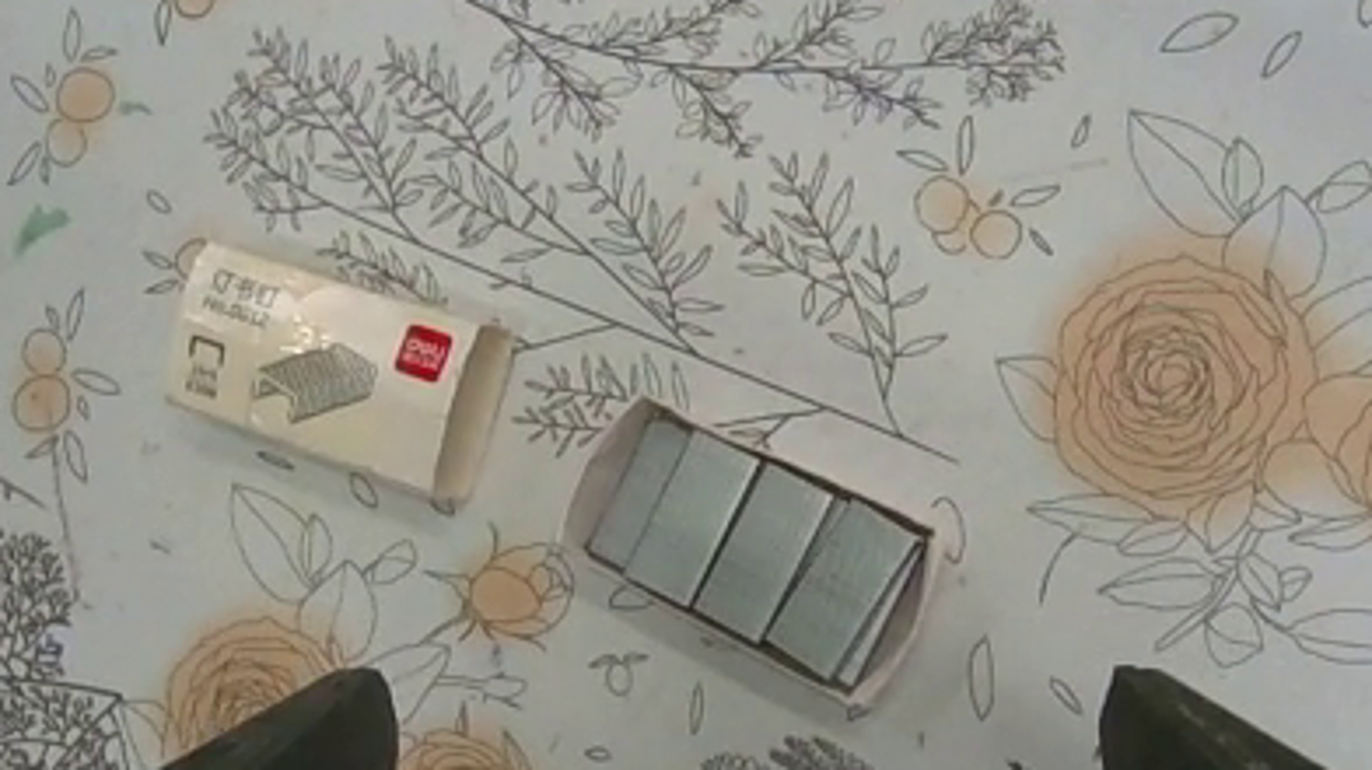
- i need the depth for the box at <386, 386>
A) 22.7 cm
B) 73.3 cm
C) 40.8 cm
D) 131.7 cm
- A) 22.7 cm
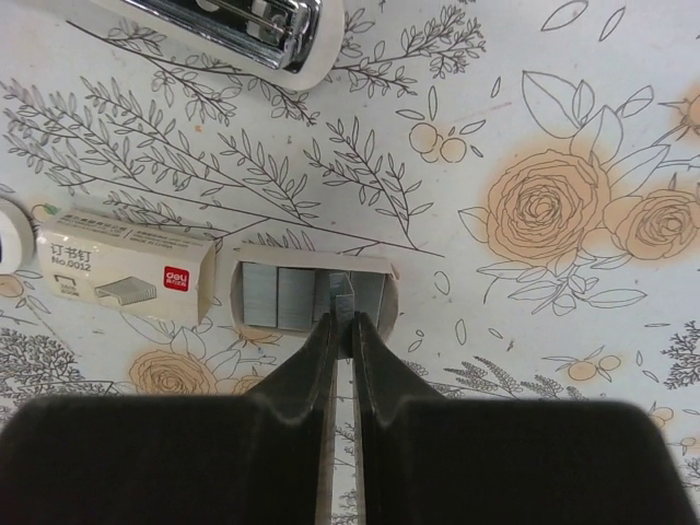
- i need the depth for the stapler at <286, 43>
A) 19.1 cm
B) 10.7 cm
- B) 10.7 cm
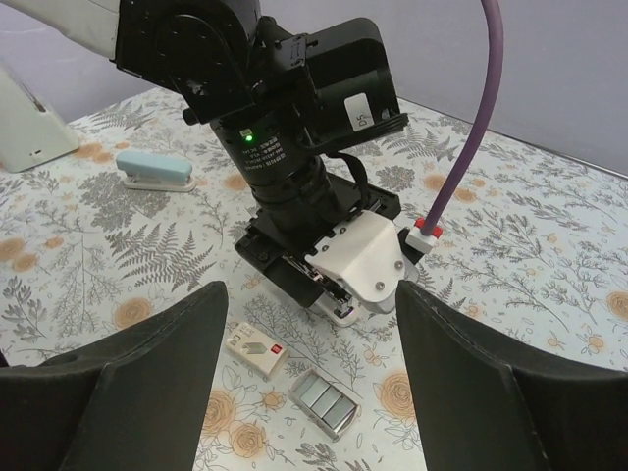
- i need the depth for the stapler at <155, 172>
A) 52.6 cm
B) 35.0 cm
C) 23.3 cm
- A) 52.6 cm
